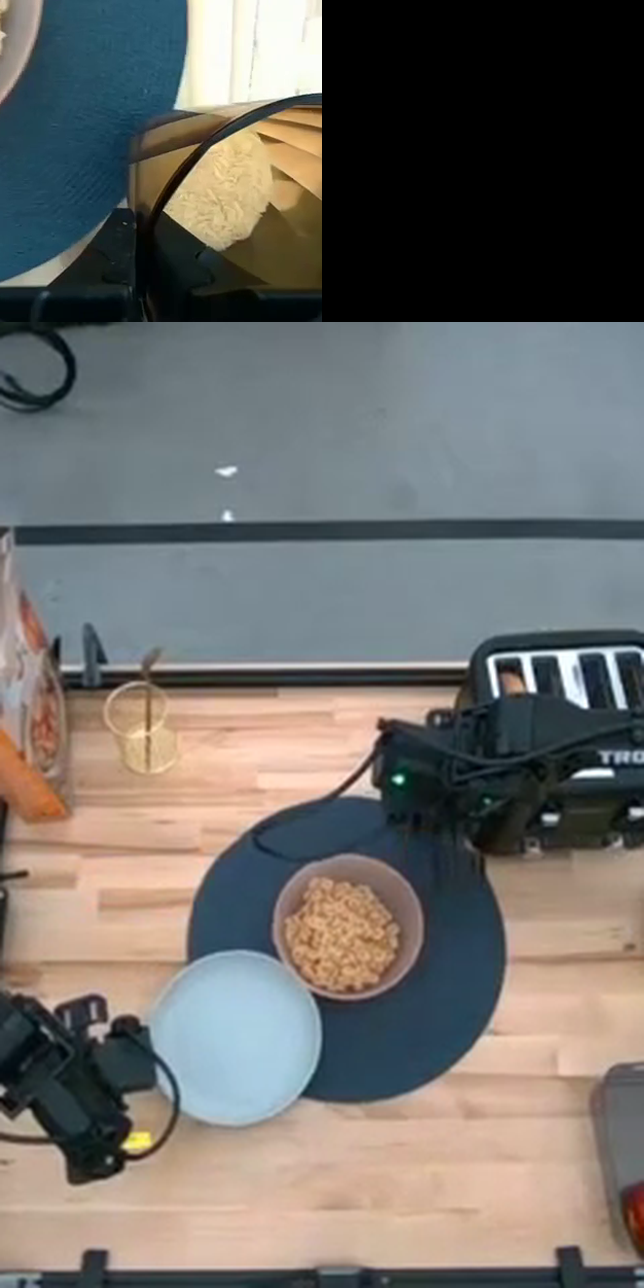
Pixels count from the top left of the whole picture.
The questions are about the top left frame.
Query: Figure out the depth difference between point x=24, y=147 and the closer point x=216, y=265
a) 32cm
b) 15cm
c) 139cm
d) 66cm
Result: b
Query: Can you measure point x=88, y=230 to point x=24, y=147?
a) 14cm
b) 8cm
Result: b
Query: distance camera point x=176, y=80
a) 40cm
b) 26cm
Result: b
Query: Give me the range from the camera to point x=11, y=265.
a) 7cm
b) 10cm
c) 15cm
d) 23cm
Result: d
